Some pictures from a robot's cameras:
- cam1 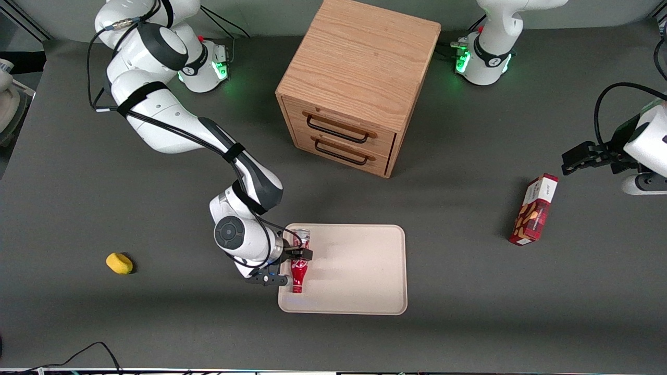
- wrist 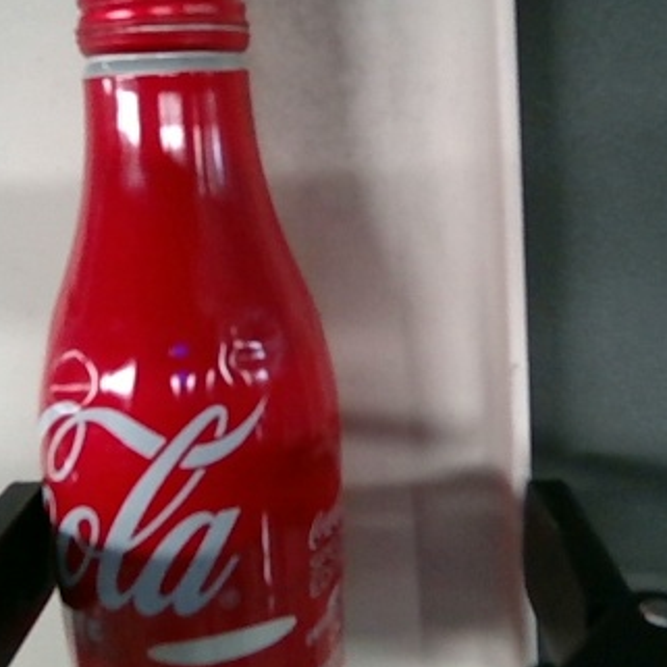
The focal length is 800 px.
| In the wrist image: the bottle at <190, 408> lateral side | left |
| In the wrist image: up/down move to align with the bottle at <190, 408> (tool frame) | up 3.0 cm |
